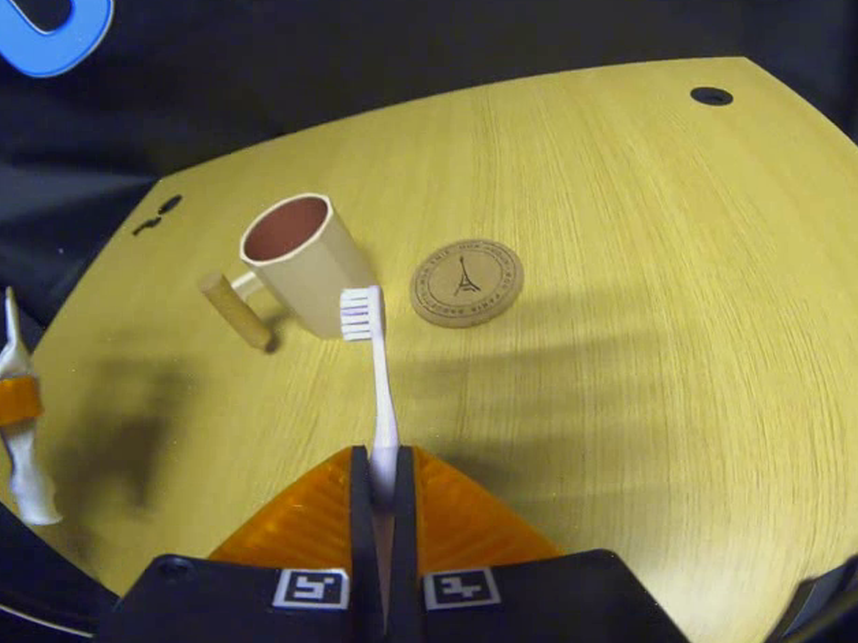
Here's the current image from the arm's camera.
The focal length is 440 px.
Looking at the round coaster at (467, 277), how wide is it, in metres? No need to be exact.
0.08 metres.
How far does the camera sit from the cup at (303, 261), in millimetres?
277 millimetres.
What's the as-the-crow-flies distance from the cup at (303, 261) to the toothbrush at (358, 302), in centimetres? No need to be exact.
11 centimetres.
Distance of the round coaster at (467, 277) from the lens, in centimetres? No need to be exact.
32 centimetres.
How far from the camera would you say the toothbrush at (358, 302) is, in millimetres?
180 millimetres.
